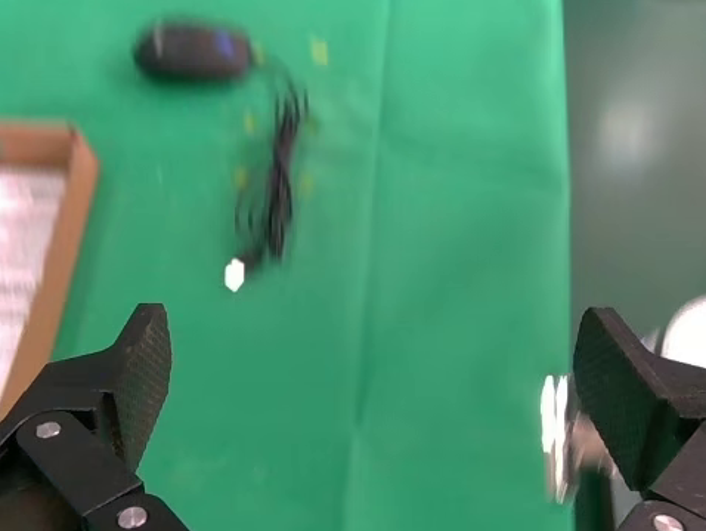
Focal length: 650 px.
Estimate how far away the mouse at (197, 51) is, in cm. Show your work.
Physical span ≈ 10.6 cm
Edges: (135, 51), (251, 51)
Span in pixels = 251 − 135 = 116 px
Depth = focal length × physical span ÷ span in pixels = 650 × 10.6 ÷ 116 = 59.4 cm
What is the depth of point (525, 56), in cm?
59.2
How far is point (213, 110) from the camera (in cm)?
57.6
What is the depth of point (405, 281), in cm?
49.5
